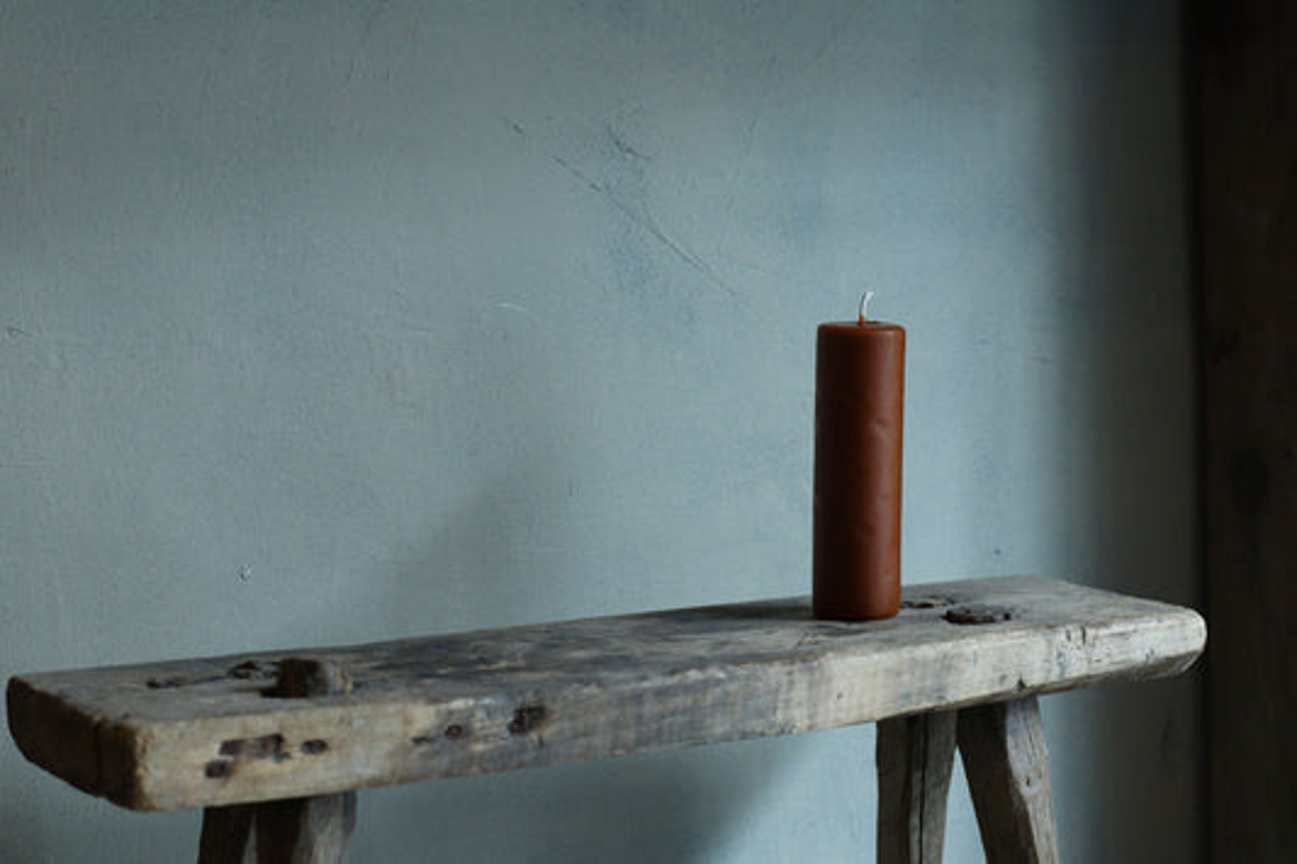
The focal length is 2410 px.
| the spot at pixel (531, 32) depth | 170 centimetres |
| the cylindrical pillar candle at (857, 468) distance from lens | 156 centimetres |
| the spot at pixel (543, 578) observed depth | 173 centimetres |
| distance from camera to the spot at pixel (972, 517) | 195 centimetres |
| the cylindrical pillar candle at (857, 468)–the spot at pixel (543, 578) distance | 29 centimetres |
| the spot at pixel (904, 42) range from camera | 188 centimetres |
| distance from the spot at pixel (972, 517) to the spot at pixel (904, 42) | 38 centimetres |
